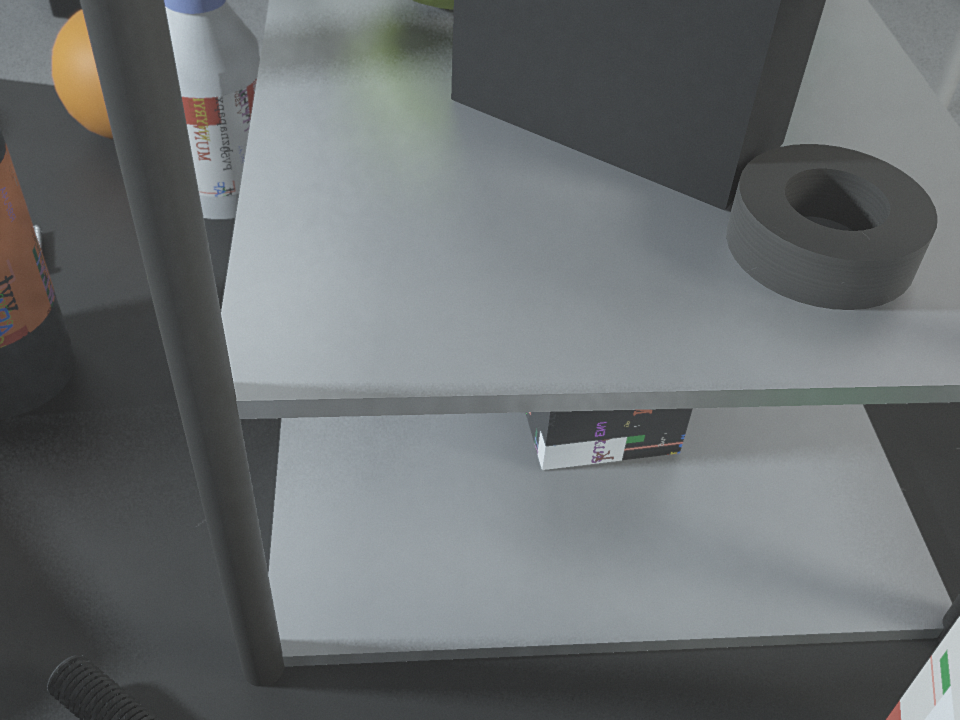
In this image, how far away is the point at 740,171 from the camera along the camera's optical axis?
1.098 ft

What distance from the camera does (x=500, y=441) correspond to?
17.47 inches

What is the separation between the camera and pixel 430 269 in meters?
0.313

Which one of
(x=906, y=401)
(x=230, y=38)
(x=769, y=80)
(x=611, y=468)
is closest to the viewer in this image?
(x=906, y=401)

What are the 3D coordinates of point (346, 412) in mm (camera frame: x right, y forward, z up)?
(-36, 278, -14)

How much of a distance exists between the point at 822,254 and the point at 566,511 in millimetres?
166

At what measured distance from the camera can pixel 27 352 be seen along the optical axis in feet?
1.427

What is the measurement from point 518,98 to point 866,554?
22.6 cm

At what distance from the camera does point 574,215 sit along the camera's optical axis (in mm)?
336

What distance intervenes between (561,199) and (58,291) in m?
0.289

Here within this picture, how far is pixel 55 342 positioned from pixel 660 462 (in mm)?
268

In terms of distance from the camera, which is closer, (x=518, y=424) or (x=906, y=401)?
(x=906, y=401)

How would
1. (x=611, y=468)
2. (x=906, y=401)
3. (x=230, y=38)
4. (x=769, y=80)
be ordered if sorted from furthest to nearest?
(x=230, y=38) → (x=611, y=468) → (x=769, y=80) → (x=906, y=401)

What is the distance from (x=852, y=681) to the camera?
0.379 m

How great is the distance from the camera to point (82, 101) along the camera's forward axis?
558 mm

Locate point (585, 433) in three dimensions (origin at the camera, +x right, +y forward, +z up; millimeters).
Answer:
(43, 420, -30)

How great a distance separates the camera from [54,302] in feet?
1.465

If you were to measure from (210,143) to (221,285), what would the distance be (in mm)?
73

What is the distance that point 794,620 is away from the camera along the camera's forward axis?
388 millimetres

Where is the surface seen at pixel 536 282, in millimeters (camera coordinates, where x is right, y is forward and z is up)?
(17, 311, 23)

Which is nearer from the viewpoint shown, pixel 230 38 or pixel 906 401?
pixel 906 401

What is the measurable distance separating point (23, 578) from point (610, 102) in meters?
0.281

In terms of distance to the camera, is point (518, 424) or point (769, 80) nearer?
point (769, 80)
